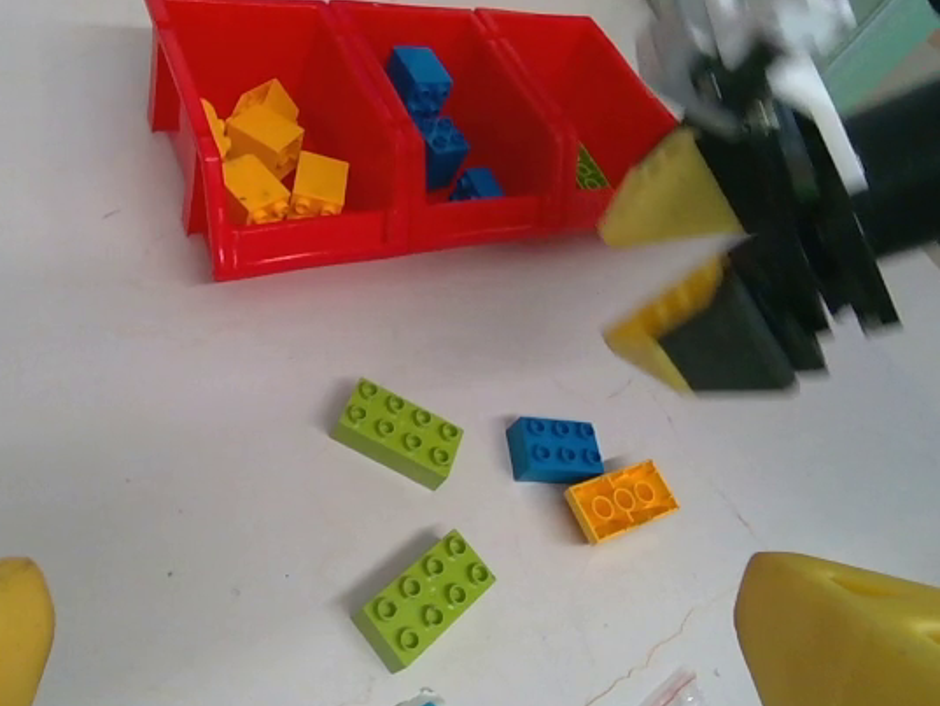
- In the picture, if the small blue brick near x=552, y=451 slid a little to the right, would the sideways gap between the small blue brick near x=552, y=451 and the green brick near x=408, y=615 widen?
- yes
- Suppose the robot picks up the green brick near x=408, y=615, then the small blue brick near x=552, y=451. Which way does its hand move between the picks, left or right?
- right
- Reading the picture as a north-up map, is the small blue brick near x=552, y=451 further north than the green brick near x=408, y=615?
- yes
